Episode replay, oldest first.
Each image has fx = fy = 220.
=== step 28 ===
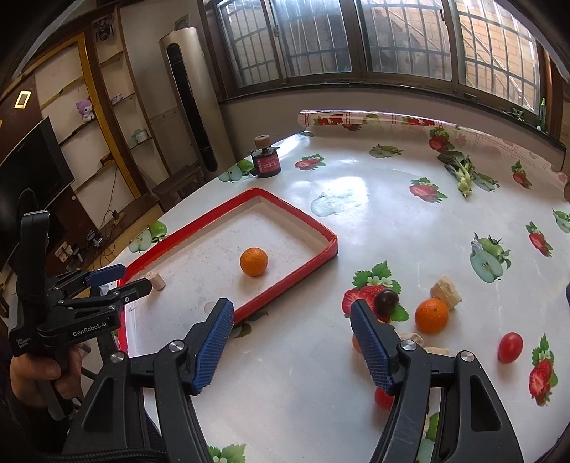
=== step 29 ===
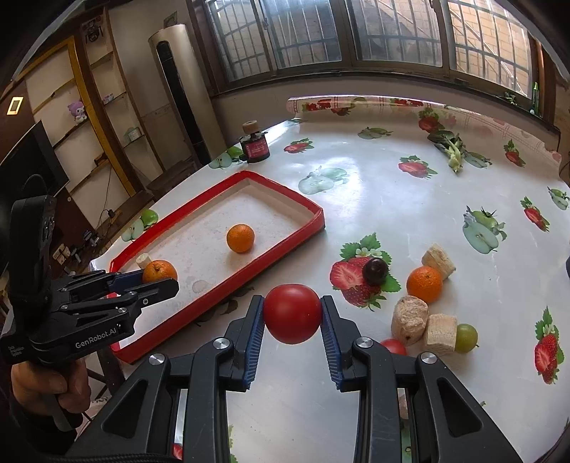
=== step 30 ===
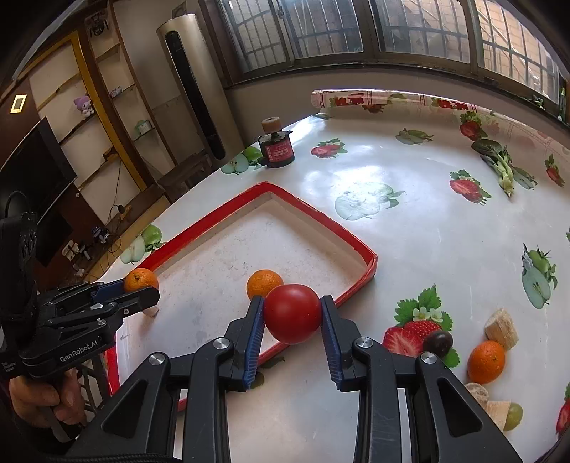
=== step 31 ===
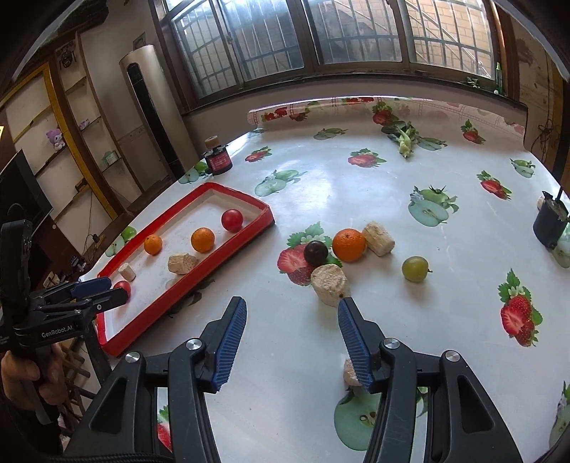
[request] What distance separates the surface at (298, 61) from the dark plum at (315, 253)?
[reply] 1.657 metres
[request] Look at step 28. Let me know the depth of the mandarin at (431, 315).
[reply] 0.167 metres
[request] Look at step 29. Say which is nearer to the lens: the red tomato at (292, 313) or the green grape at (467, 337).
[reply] the red tomato
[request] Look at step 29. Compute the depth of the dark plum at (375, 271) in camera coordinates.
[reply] 0.196 metres
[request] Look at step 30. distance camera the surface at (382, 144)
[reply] 0.373 metres
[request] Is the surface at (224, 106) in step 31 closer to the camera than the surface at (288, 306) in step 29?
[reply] no
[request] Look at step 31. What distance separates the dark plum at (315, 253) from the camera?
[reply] 0.231 metres
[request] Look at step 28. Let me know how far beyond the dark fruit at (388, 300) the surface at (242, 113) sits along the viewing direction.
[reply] 1.545 metres
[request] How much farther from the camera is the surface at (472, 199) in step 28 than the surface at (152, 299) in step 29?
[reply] 0.149 metres
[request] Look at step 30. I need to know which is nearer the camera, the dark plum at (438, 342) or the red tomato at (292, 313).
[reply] the red tomato
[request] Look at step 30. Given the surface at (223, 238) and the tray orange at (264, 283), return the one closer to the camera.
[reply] the tray orange at (264, 283)
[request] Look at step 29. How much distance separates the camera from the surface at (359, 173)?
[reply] 0.348 metres
